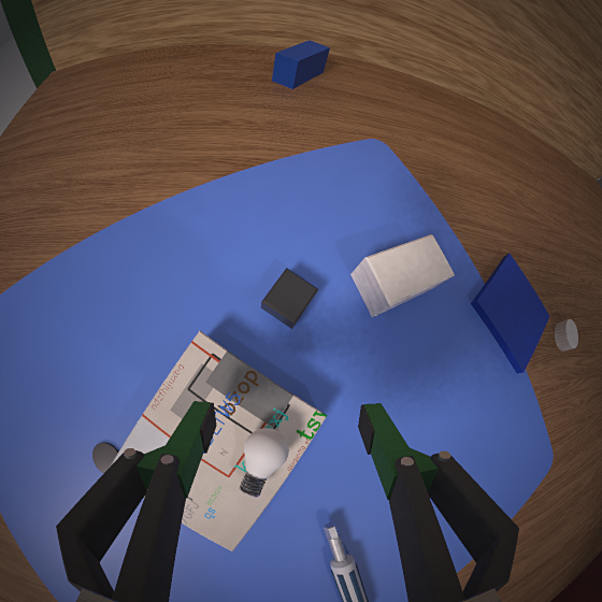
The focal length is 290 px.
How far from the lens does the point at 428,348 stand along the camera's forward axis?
0.661 feet

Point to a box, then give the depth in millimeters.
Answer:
(235, 420), 145 millimeters

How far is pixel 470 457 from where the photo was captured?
0.18 m

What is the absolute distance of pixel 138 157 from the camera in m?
0.21

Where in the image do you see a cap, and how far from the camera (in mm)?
[565, 335], 218 mm

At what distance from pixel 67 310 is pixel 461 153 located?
43.9cm

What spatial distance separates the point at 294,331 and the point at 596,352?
428 millimetres

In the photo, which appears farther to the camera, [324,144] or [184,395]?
[324,144]

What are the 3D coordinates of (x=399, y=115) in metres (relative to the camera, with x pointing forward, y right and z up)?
(0.287, 0.121, 0.227)

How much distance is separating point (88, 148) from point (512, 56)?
0.63 m

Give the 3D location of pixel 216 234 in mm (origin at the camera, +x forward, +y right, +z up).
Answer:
(200, -62, 48)

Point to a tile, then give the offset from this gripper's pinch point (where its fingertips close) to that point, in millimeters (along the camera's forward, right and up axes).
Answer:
[512, 312], offset (91, 202, 43)

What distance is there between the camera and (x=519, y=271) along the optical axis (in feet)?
0.77

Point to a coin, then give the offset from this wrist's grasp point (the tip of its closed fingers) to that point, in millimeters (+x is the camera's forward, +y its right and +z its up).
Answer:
(103, 456), offset (14, -124, -49)

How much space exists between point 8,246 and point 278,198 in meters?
0.26

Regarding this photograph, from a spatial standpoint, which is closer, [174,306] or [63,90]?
[174,306]

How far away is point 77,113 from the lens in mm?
220

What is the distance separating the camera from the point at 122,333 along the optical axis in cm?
16.8

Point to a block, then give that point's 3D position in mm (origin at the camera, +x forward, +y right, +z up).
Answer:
(288, 298), at (176, -8, 2)

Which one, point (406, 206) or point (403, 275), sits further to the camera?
point (406, 206)

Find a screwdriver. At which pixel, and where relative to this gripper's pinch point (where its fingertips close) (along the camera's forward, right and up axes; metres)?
(344,568), offset (0.003, 0.035, -0.121)

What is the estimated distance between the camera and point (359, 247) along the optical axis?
216mm

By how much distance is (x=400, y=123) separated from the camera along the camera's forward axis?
282mm
